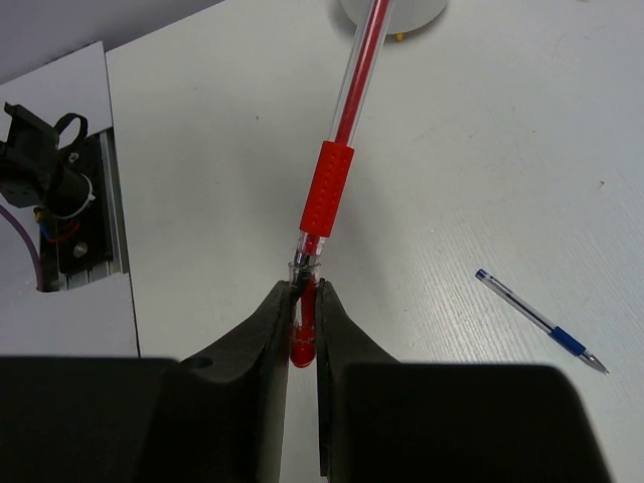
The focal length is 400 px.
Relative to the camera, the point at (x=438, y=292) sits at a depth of 15.7 in.
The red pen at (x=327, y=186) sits 4.7 in from the camera.
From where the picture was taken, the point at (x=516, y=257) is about 15.5 in away.
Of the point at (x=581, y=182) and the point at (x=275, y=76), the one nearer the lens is the point at (x=581, y=182).
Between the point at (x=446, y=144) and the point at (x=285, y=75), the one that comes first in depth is the point at (x=446, y=144).
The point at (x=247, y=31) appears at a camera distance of 23.1 in.
